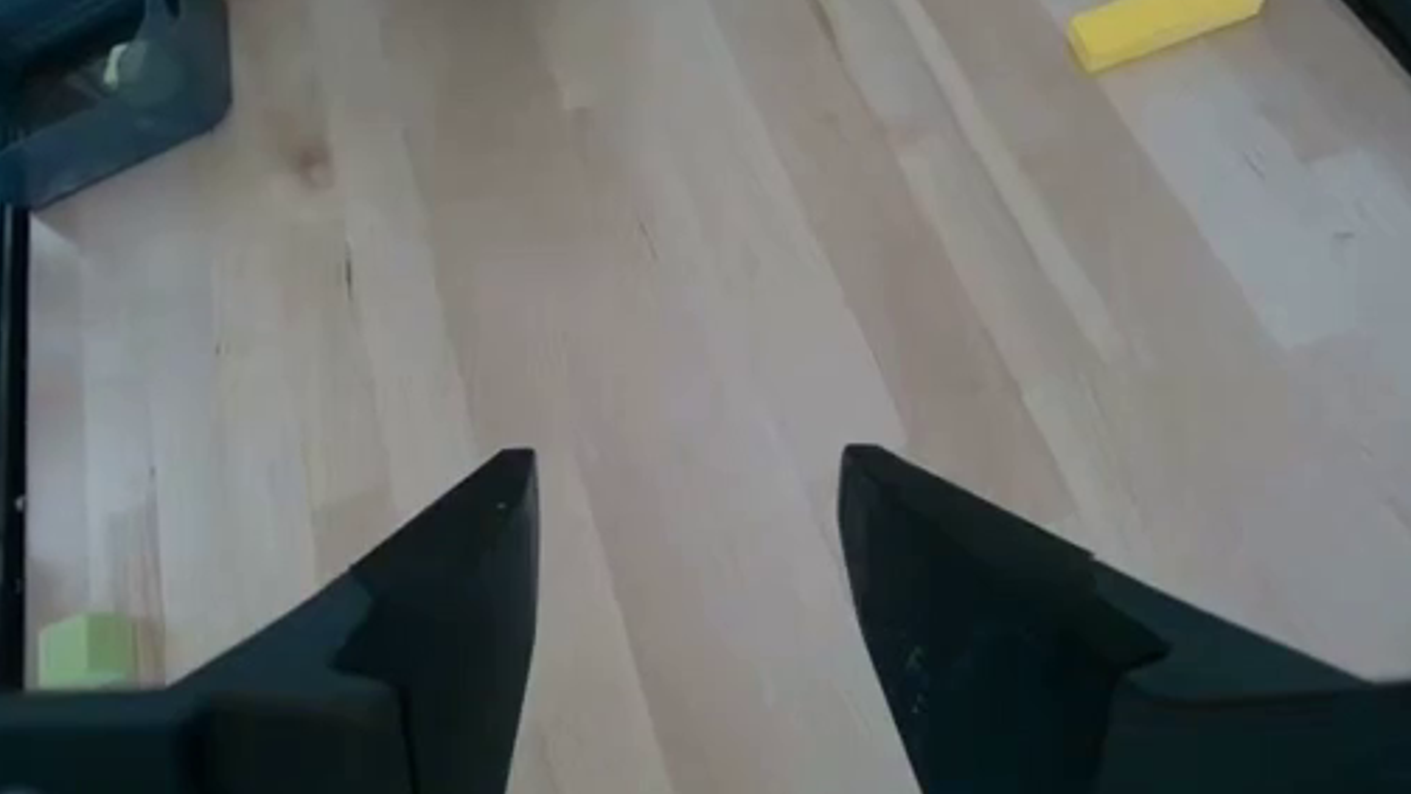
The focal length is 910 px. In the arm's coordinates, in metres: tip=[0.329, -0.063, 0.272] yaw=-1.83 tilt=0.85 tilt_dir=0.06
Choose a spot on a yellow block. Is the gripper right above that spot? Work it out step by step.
Yellow block: at (1204, 1)
Spot straight below the gripper: (878, 675)
Gap right in the image ≈ 0.174 m
Gap up in the image ≈ 0.272 m
Image right, in the arm's axes = (cos(yaw), sin(yaw)) = (cos(-1.83), sin(-1.83)) = (-0.256, -0.967)
Image up, in the arm's axes = (-sin(yaw), cos(yaw)) = (0.967, -0.256)
Move = gap right · image right + gap up · image up = 0.174 · (-0.256, -0.967) + 0.272 · (0.967, -0.256) = (0.218, -0.238) m
New position = tip + move = (0.329, -0.063) + (0.218, -0.238) = (0.547, -0.301) m
Length of the move = √(0.218² + (-0.238)²) = 0.323 m
Lined up (within 0.02 m)? 0.323 ≥ 0.02, so no
